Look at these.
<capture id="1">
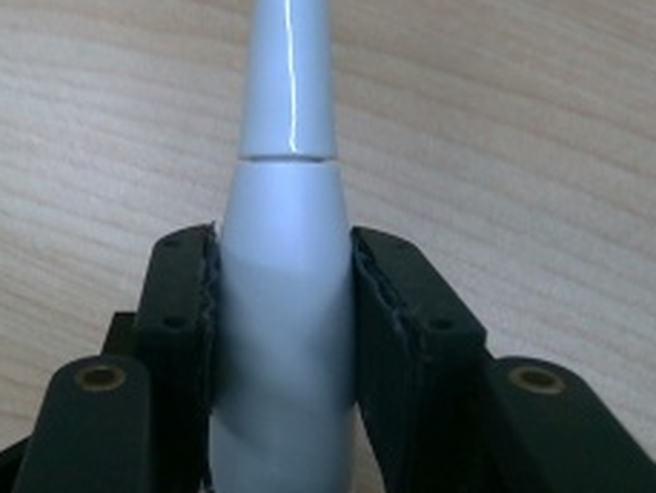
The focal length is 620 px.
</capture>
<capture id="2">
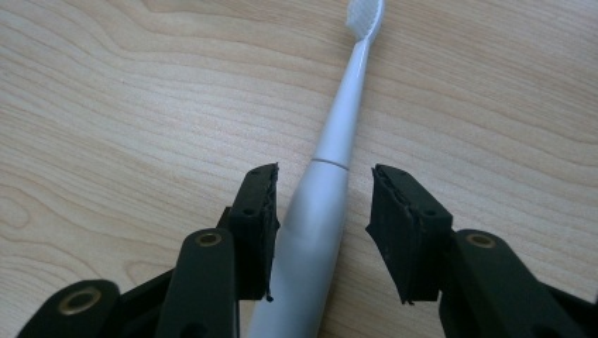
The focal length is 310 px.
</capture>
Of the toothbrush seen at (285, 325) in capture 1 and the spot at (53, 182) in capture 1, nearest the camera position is the toothbrush seen at (285, 325) in capture 1.
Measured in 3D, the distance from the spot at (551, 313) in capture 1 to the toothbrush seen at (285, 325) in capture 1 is 79 mm.
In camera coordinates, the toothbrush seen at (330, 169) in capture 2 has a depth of 95 mm.
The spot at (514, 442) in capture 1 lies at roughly 65 mm from the camera.
